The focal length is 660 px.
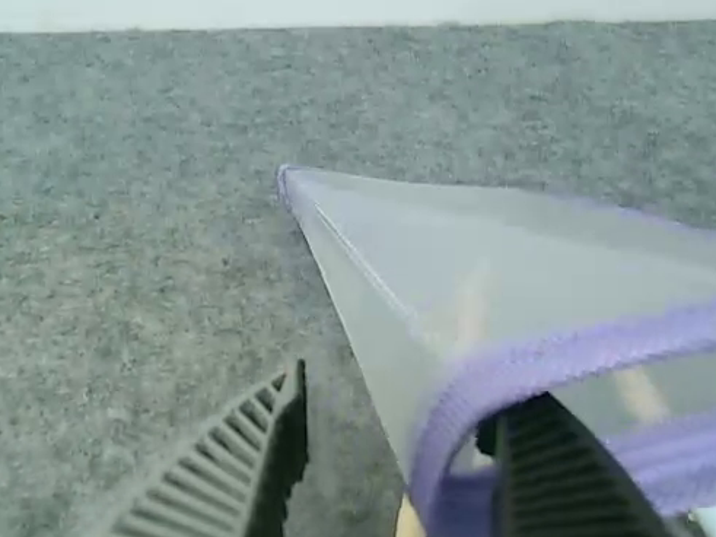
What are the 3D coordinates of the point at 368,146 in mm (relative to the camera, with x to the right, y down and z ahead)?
(6, -67, 361)

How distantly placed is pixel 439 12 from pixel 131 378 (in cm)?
33.9

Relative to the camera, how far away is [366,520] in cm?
21.7

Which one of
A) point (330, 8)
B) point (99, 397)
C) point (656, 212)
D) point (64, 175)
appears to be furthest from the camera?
point (330, 8)

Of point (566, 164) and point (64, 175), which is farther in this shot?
point (566, 164)

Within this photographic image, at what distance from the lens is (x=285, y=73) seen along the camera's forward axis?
0.403 metres

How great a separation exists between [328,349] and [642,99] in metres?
0.288

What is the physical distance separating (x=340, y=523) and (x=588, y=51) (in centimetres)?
37.8

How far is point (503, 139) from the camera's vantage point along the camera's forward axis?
1.245 feet

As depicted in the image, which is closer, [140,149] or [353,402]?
[353,402]

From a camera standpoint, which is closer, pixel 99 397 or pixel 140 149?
pixel 99 397

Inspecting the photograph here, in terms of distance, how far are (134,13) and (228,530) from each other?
0.403 m

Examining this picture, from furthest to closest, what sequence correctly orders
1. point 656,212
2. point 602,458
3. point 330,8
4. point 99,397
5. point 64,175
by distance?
point 330,8
point 656,212
point 64,175
point 99,397
point 602,458

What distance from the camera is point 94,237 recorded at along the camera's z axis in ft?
0.962

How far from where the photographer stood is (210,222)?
1.008 feet

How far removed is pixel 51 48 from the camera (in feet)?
1.295

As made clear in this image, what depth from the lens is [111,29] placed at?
416 millimetres

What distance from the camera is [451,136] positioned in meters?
0.376

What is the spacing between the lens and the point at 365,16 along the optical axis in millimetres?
452

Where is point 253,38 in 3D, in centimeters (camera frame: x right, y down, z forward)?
(-6.8, -14.8, 42.7)

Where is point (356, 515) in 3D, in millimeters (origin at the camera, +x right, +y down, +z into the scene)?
(0, 82, 218)

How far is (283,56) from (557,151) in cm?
17.9
